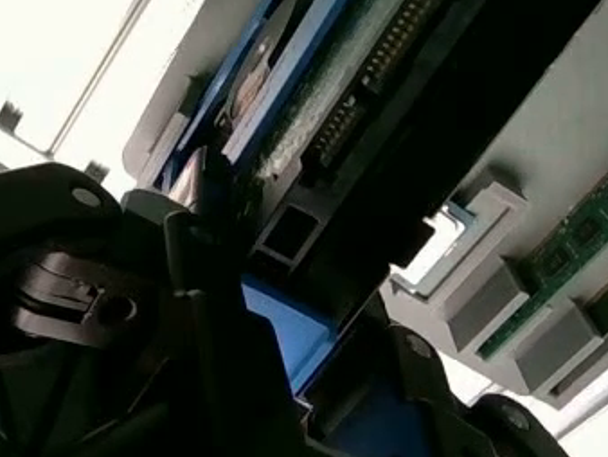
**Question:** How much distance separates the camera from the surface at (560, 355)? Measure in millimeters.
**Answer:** 292 mm.

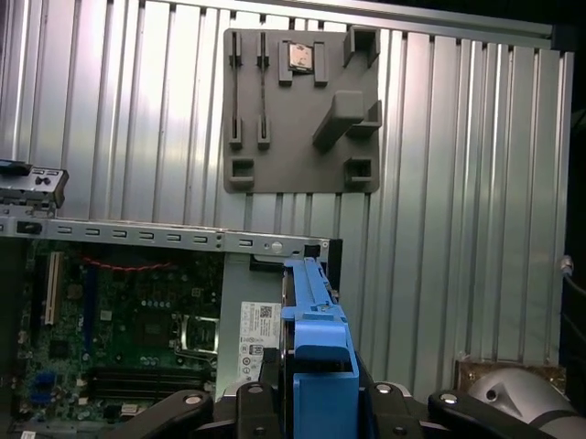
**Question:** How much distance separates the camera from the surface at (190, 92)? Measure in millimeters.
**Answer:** 477 mm.

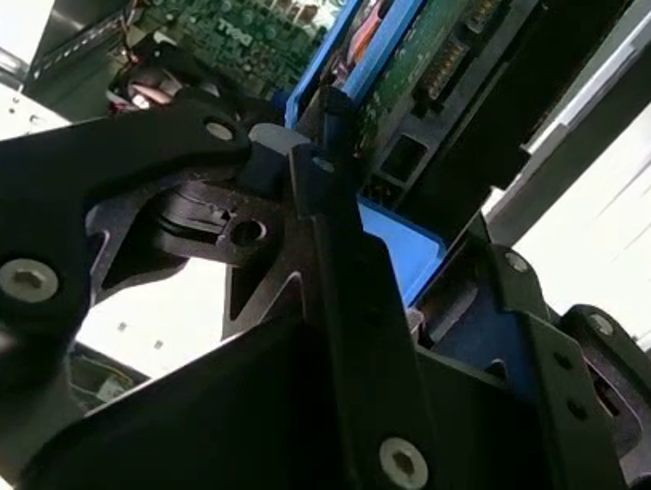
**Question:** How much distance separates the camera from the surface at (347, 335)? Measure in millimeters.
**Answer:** 80 mm.

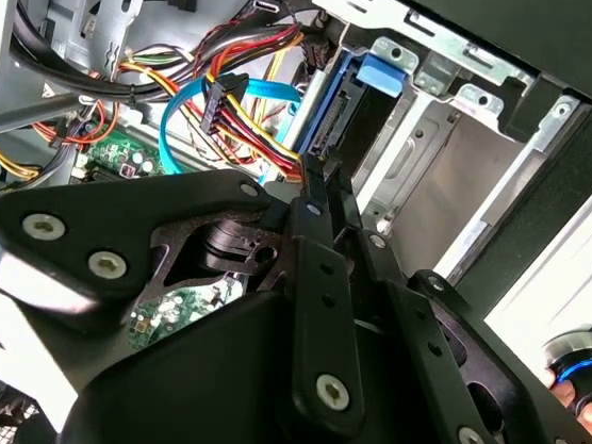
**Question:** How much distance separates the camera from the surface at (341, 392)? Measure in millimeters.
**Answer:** 66 mm.

